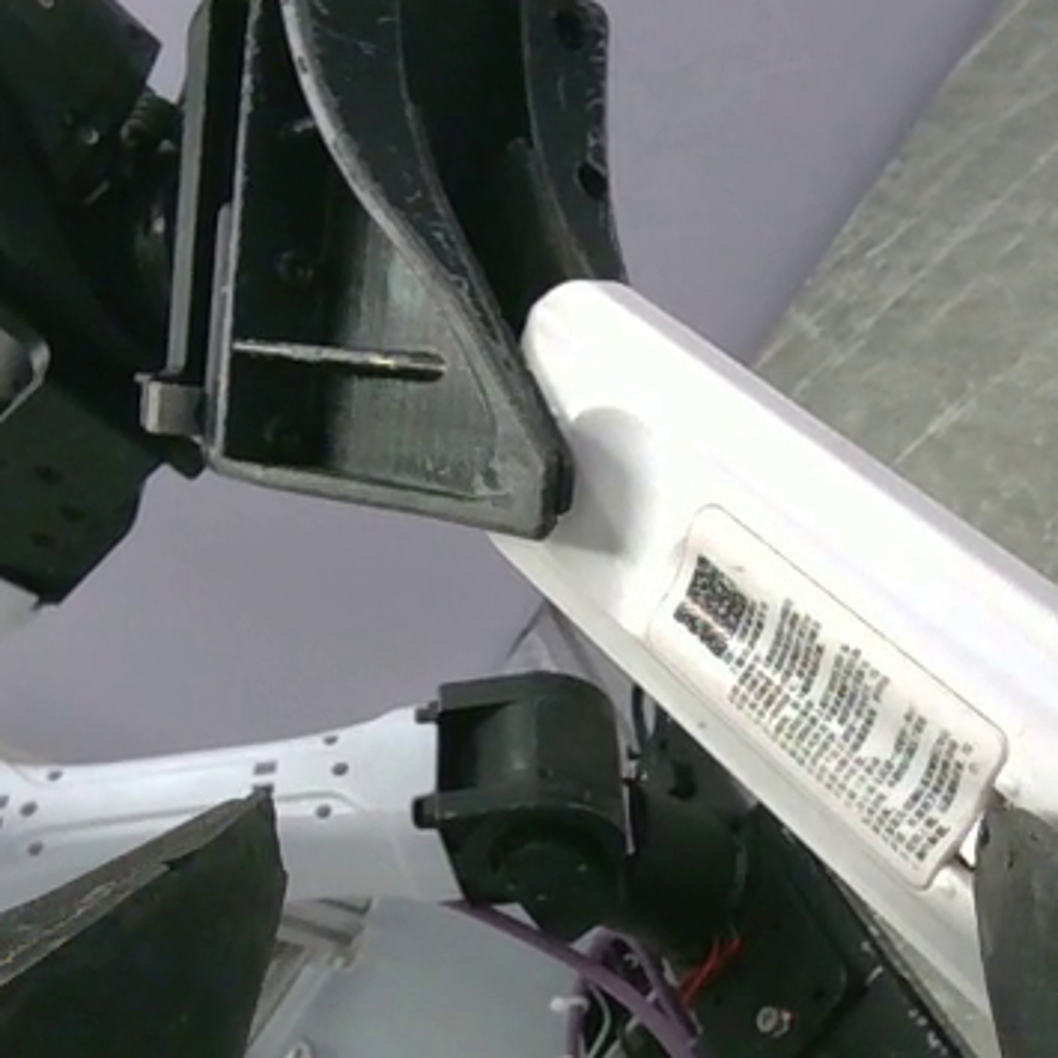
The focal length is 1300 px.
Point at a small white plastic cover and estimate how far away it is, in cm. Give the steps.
Position in the image: (871, 660)
Opposite edges: (740, 779), (933, 503)
Size in pixels = √((933 − 740)² + (779 − 503)²) = 337 px
Actual size ≈ 4.6 cm
Distance = focal length × actual size / size in pixels = 1300 × 4.6 / 337 = 17.7 cm
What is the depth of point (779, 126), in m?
0.711
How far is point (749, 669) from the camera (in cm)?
17.4
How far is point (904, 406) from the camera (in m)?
0.617
